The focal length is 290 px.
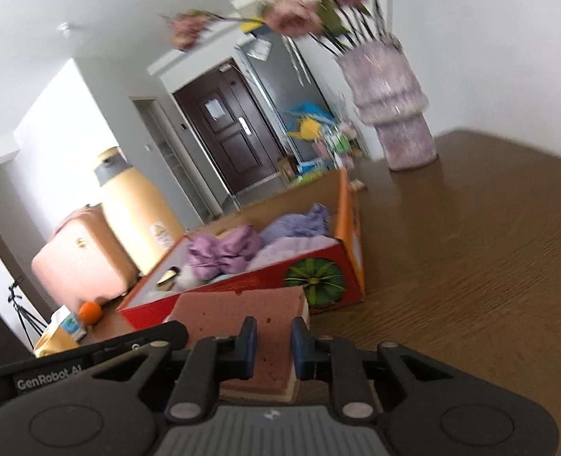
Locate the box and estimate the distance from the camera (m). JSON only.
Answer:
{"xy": [324, 262], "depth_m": 0.245}

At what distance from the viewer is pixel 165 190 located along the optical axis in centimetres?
310.9

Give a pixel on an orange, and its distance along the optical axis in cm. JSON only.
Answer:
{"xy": [89, 312], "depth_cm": 57.3}

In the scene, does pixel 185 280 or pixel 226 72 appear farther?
pixel 226 72

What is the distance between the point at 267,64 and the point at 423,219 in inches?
112.32

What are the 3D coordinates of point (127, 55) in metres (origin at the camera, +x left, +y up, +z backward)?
(1.951, 2.305, -2.952)

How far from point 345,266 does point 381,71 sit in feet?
1.152

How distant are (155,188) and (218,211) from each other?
3750 mm

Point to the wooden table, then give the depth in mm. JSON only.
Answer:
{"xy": [470, 266], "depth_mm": 224}

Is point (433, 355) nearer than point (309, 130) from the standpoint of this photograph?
Yes

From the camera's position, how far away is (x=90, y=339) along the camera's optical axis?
514mm

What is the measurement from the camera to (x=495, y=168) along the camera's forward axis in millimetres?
342

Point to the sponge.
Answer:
[241,318]

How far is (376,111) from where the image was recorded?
0.454 meters

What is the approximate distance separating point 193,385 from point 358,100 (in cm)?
51.7

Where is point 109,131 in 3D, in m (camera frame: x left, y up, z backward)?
(1.667, 0.985, -2.424)

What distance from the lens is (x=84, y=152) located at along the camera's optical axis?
8.169 ft

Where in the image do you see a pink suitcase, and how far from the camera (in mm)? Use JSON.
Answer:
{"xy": [79, 262], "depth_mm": 595}

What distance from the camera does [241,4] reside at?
2834 millimetres

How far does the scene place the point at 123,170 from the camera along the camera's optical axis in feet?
1.760

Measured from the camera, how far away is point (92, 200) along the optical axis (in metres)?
2.696

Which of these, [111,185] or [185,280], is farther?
[111,185]
